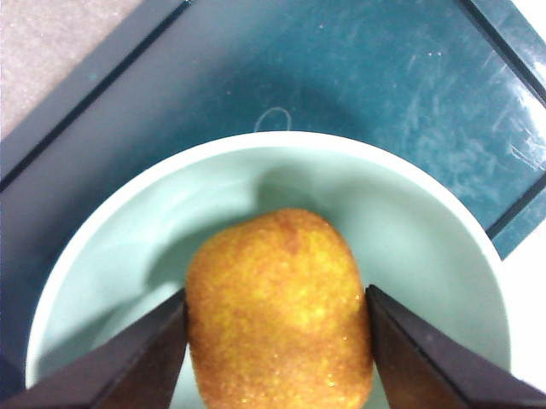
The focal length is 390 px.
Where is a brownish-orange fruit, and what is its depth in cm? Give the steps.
Location: (279, 331)
Opposite edges: (188, 316), (365, 306)
Span in pixels = √((365 − 188)² + (316 − 306)²) = 177 px
True span ≈ 5.1 cm
Depth = focal length × true span / span in pixels = 390 × 5.1 / 177 = 11.2 cm
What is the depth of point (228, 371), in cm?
10.5
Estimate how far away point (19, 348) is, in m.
0.150
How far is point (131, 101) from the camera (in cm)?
14.7
